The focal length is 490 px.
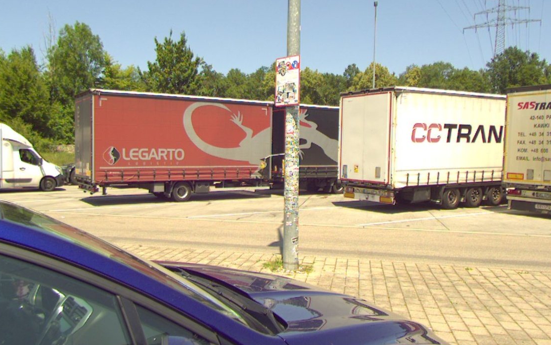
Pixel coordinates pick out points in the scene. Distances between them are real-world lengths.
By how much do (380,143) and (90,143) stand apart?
9987 mm

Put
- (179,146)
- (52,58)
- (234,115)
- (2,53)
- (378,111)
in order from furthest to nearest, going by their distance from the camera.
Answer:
(2,53) > (52,58) > (234,115) > (179,146) > (378,111)

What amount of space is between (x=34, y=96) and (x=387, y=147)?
2981 centimetres

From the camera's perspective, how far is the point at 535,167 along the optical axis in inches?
642

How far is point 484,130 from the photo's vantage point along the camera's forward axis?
19.2 m

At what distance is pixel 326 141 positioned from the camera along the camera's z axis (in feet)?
76.1

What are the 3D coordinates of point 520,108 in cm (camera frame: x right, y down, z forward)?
(786, -198, 1668)

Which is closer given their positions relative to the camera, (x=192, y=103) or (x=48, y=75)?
(x=192, y=103)

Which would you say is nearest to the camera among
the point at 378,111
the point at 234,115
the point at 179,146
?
the point at 378,111

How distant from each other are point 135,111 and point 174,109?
158cm

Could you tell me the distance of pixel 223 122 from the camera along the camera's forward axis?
19.8m

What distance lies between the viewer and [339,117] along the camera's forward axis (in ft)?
59.1

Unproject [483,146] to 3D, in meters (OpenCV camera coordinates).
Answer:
(7.73, -0.92, 19.20)

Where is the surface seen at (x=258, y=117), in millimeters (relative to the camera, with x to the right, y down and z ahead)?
(-766, -2243, 20870)

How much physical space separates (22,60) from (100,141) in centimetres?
2404

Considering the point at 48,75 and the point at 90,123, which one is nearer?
the point at 90,123

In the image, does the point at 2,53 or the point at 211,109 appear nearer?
the point at 211,109

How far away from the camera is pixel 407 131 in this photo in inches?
659

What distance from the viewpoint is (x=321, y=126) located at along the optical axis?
22918 millimetres

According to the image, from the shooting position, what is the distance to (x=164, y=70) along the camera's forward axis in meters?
42.9

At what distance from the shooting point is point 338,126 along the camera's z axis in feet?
59.1

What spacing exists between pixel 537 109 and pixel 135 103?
44.0ft

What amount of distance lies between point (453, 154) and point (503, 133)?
68.3 inches
